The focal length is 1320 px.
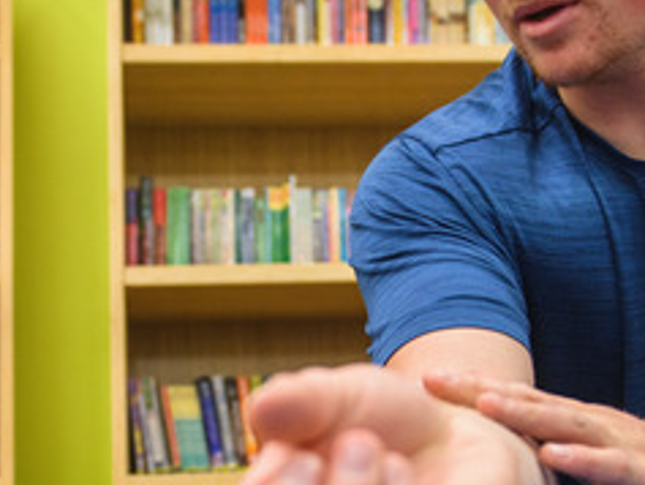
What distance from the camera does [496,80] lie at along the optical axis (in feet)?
4.54

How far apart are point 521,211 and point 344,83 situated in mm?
1576

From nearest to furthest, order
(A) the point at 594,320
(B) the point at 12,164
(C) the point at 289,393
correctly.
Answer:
(C) the point at 289,393
(A) the point at 594,320
(B) the point at 12,164

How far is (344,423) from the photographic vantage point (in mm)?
551

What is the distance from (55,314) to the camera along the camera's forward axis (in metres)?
2.88

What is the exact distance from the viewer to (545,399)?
778 millimetres

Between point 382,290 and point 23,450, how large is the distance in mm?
1822

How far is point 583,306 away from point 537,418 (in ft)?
1.49

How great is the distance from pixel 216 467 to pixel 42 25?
3.51 ft

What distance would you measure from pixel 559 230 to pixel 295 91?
5.41ft

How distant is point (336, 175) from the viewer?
301 cm

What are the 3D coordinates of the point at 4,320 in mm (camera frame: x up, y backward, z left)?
(-146, -2473, 602)

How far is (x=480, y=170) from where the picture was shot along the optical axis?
1241mm

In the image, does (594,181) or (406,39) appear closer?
(594,181)

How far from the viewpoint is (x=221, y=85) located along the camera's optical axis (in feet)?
9.03

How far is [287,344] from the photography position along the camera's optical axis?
9.64 ft

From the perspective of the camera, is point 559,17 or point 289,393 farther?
point 559,17

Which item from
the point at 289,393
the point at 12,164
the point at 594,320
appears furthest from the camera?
the point at 12,164

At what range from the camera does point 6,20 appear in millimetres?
2603

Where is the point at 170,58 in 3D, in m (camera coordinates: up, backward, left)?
(0.36, -2.64, 0.30)

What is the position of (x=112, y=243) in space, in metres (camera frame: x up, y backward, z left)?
(0.00, -2.56, 0.41)

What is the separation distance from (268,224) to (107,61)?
1.58ft

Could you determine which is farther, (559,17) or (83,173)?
(83,173)
